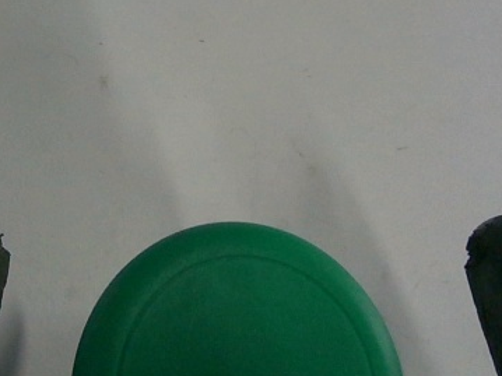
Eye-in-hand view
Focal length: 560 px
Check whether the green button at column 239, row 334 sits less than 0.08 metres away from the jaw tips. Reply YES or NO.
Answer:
YES
